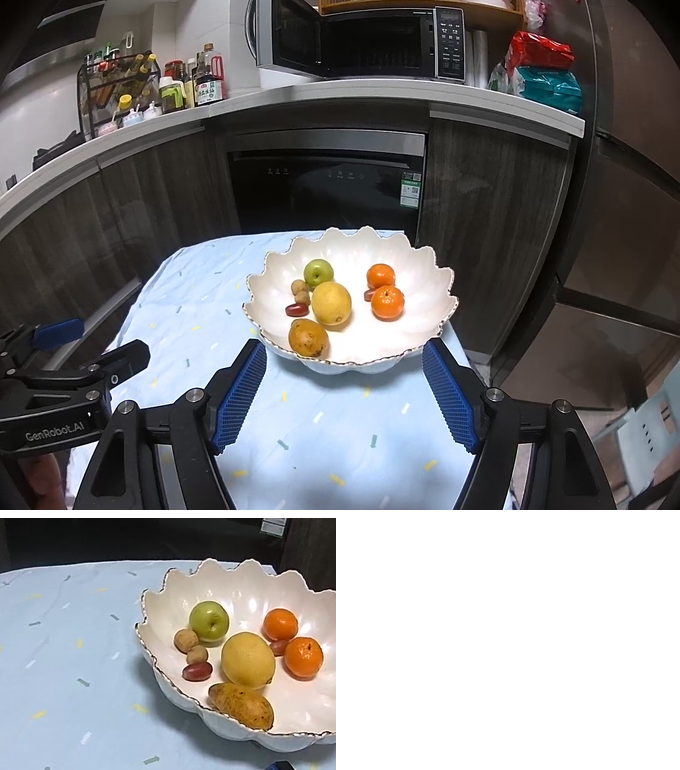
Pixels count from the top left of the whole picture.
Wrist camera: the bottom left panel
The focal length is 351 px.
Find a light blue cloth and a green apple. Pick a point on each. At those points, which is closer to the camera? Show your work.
Light blue cloth: pixel (43, 707), depth ≈ 34.4 cm
Green apple: pixel (208, 620), depth ≈ 38.4 cm
Compare the depths: 34.4 < 38.4
Answer: light blue cloth
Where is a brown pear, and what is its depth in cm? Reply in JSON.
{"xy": [240, 705], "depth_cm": 28.4}
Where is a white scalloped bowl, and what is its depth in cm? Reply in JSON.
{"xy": [327, 700], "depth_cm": 34.1}
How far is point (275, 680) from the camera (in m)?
0.37
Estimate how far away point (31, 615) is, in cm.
44.7
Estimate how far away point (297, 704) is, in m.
0.34
